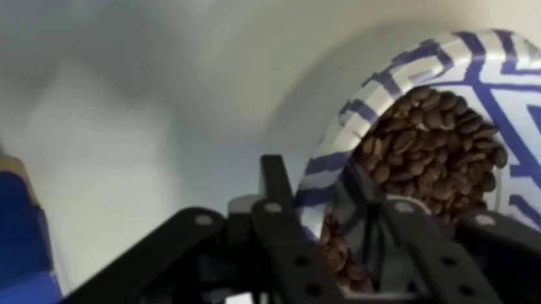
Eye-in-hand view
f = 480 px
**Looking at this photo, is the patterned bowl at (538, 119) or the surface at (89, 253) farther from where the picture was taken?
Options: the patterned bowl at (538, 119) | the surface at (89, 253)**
the patterned bowl at (538, 119)

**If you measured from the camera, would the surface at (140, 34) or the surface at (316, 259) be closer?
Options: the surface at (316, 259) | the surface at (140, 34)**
the surface at (316, 259)

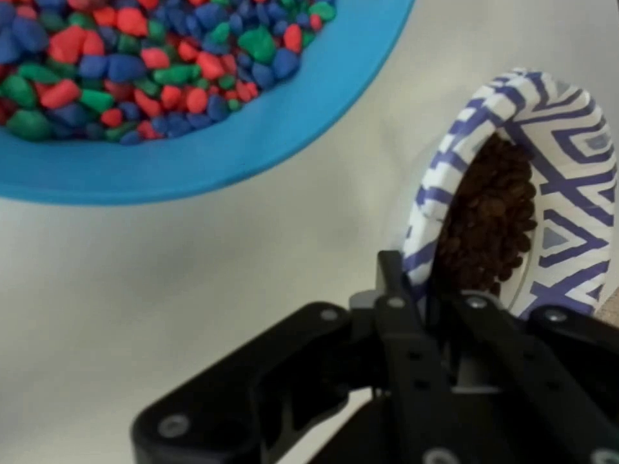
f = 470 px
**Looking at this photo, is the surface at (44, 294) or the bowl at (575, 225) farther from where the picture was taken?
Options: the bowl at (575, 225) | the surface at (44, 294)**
the bowl at (575, 225)

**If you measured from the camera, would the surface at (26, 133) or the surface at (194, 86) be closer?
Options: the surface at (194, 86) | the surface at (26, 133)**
the surface at (26, 133)

